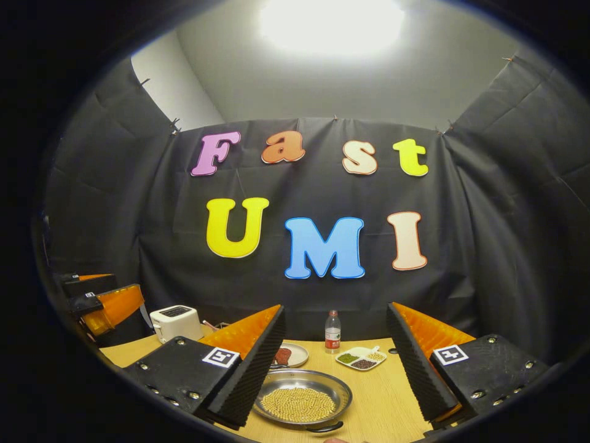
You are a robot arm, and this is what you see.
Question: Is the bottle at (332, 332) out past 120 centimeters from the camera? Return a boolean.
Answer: False

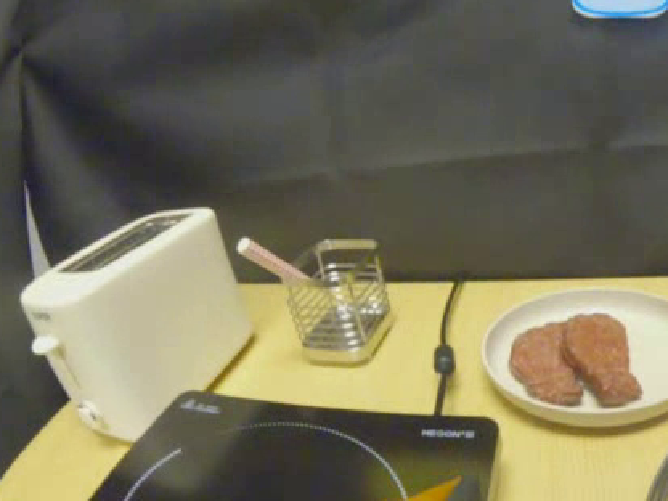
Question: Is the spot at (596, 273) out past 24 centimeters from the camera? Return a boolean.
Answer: True

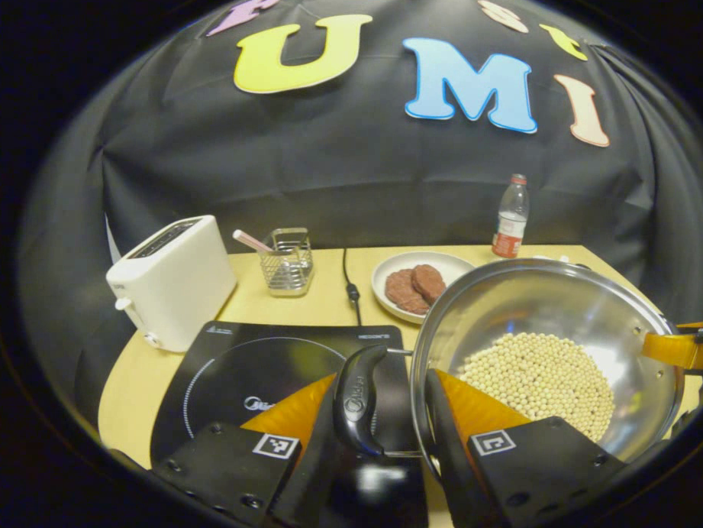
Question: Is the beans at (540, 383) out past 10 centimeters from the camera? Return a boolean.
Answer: True

